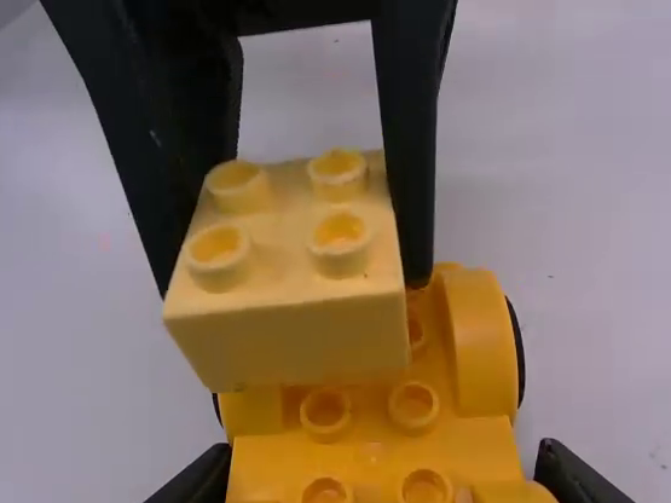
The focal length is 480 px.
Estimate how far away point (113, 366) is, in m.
0.127
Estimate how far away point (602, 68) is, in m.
0.228
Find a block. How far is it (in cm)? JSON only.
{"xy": [285, 295], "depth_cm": 6.5}
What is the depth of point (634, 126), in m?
0.192
